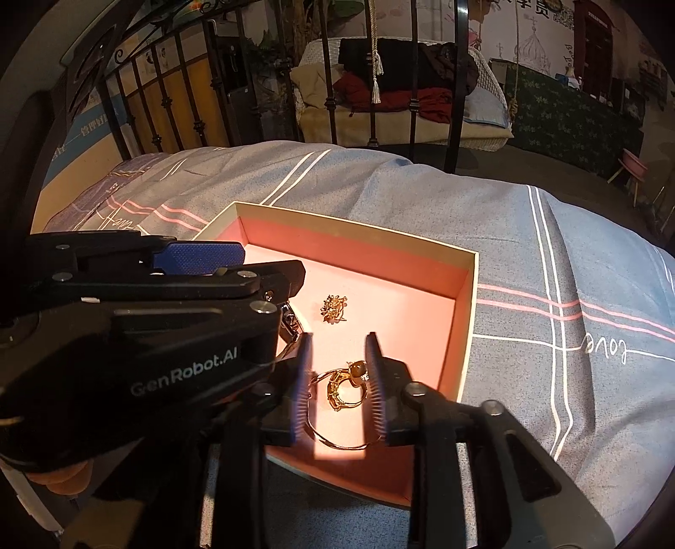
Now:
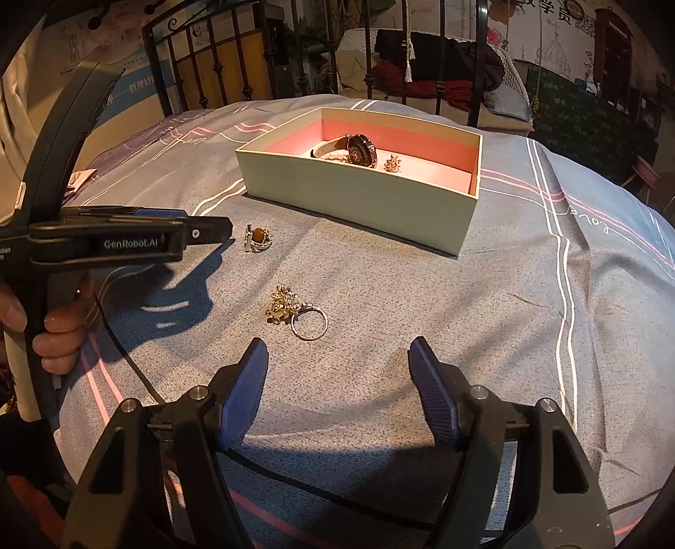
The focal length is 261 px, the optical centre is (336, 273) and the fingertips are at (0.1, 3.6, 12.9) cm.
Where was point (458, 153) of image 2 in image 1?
[440, 275]
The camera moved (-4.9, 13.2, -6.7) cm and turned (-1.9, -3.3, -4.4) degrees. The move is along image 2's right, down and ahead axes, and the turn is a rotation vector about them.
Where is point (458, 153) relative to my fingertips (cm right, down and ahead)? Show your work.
In image 1: (440, 275)
Lens distortion: too large to triangulate
Estimated depth ≈ 23.9 cm
Right of the camera ≈ 13.3 cm
Down from the camera ≈ -13.1 cm
From the fingertips = (right, down, depth) − fingertips = (13.3, -13.1, 23.9) − (0.1, 3.6, 12.9) = (13.2, -16.7, 11.0) cm
Between the fingers? no
